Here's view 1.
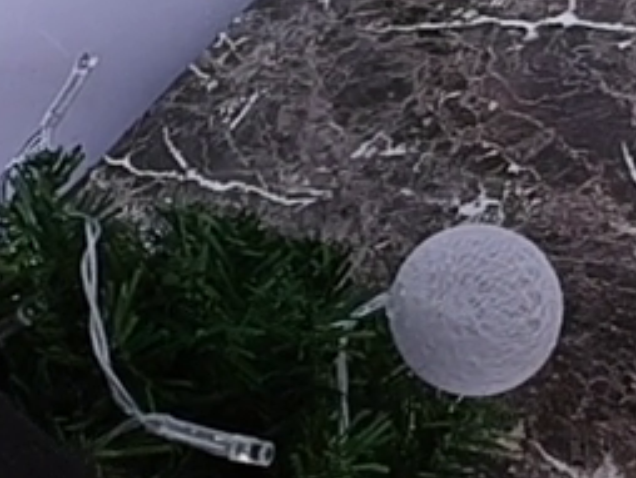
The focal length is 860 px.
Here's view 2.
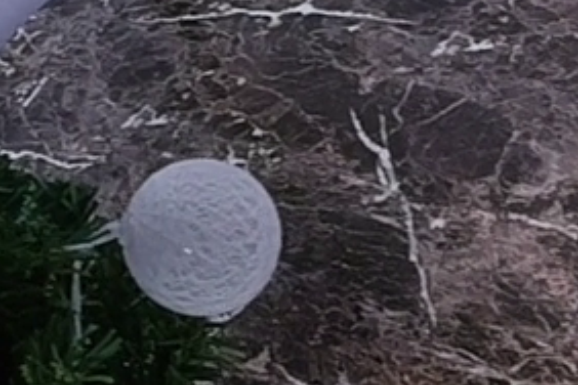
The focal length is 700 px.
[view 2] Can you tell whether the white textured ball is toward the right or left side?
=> left
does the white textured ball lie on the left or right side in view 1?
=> right
